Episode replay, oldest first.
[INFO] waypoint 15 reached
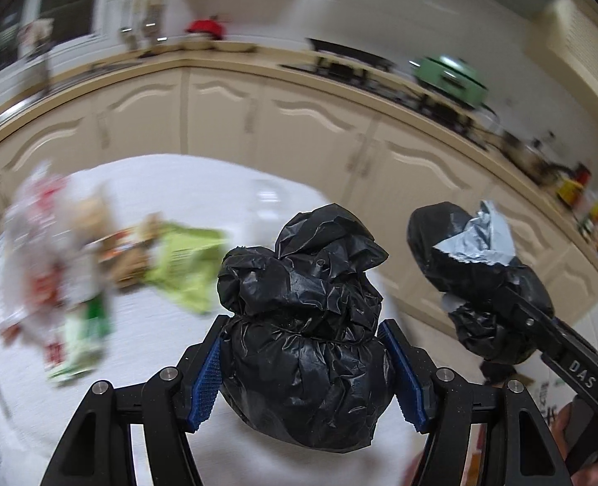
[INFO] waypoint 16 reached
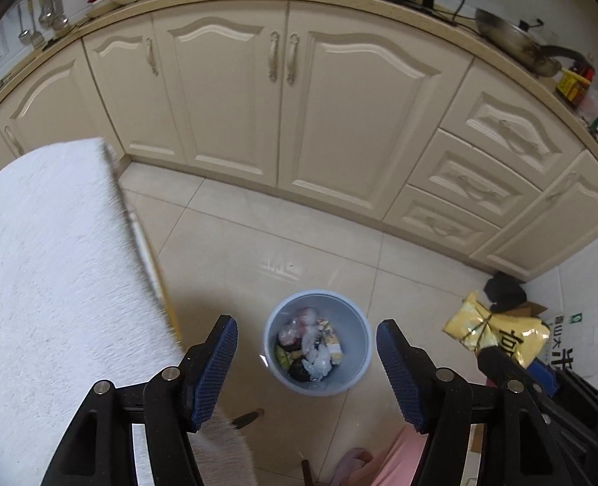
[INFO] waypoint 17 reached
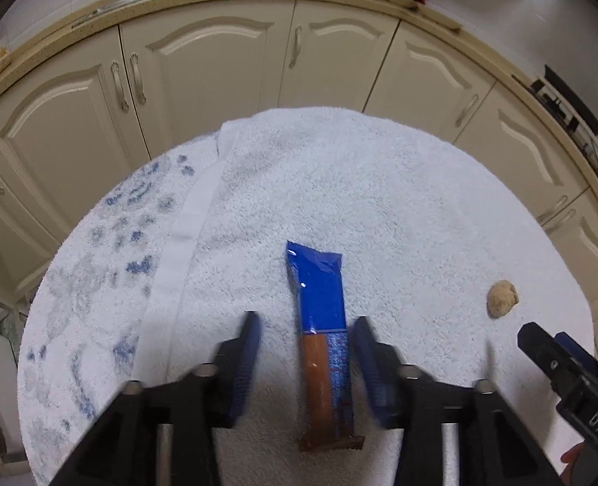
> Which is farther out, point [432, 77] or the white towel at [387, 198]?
Of point [432, 77] and the white towel at [387, 198], the more remote from the camera is point [432, 77].
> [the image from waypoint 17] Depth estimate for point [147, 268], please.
The camera is separated from point [147, 268] by 148 mm.
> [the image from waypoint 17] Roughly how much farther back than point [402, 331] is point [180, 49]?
Relative to point [402, 331], point [180, 49] is further back by 275 mm.
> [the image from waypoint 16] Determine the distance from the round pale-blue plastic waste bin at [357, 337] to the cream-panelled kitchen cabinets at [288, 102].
Measured point to point, the round pale-blue plastic waste bin at [357, 337] and the cream-panelled kitchen cabinets at [288, 102] are 622 mm apart.
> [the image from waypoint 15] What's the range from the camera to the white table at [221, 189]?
Seen from the camera, the white table at [221, 189] lies at a depth of 340 mm.
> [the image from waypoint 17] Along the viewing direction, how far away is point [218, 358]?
The depth of point [218, 358] is 89 mm.
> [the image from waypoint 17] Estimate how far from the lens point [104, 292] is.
The distance from the camera to point [104, 292] is 136 mm.
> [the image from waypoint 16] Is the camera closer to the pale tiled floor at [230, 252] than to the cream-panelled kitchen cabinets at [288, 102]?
Nope.
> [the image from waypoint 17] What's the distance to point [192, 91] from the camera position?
The camera is separated from point [192, 91] by 547 mm.
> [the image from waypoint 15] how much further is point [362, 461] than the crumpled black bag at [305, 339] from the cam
The depth offset of point [362, 461] relative to the crumpled black bag at [305, 339] is 57 mm.
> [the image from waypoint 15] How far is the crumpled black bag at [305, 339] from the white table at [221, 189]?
As the crow flies, the crumpled black bag at [305, 339] to the white table at [221, 189] is 292 mm.
